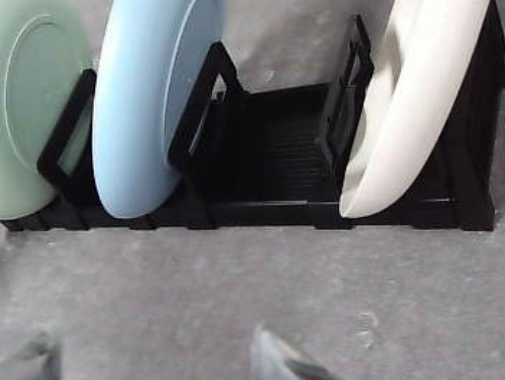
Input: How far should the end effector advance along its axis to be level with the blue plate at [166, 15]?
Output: 9.9 inches
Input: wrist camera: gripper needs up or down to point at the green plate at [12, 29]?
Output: up
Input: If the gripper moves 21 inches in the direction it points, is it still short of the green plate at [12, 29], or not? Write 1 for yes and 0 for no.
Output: 0
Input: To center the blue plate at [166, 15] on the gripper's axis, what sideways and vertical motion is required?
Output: right: 0.2 inches, up: 1.9 inches
